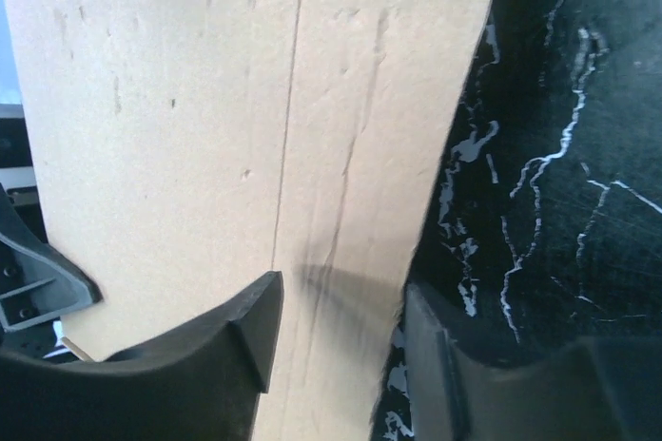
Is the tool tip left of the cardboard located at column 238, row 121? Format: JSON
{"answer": false}
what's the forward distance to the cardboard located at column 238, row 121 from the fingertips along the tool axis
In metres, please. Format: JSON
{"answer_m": 0.045}
